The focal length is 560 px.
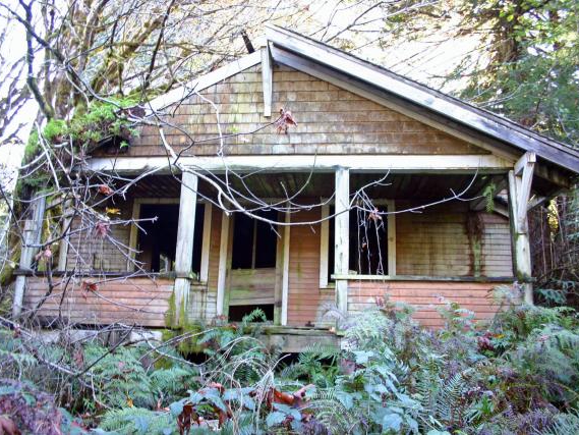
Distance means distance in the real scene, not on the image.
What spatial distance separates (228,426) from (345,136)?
6.09 m

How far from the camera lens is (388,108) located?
29.3 feet

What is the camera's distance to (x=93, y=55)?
11.7 metres

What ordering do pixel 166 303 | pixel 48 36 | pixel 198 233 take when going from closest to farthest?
pixel 166 303 → pixel 48 36 → pixel 198 233

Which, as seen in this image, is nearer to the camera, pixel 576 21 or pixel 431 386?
pixel 431 386

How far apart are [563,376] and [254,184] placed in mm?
6421

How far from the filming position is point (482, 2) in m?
14.9

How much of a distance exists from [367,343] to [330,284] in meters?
5.66

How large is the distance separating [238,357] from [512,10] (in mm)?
12863

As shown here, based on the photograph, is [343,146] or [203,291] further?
[203,291]

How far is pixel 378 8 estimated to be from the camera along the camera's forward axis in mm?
16225

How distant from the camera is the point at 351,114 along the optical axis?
8960 mm

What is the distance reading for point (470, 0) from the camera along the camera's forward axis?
49.7 ft

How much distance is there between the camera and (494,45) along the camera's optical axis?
603 inches

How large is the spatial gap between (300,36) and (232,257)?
15.1ft

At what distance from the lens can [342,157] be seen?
8.86 meters

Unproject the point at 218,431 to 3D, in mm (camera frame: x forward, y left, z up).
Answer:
(3703, 476, -1427)

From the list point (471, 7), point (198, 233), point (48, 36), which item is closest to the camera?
point (48, 36)

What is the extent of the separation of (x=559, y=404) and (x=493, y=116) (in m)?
4.49

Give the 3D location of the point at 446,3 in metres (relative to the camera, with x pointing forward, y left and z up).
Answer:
(16.16, -4.54, 6.19)

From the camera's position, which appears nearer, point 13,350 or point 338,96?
point 13,350

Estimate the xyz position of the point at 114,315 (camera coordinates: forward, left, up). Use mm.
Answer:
(8619, 2728, -1523)

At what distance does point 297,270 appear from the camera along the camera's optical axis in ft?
35.3
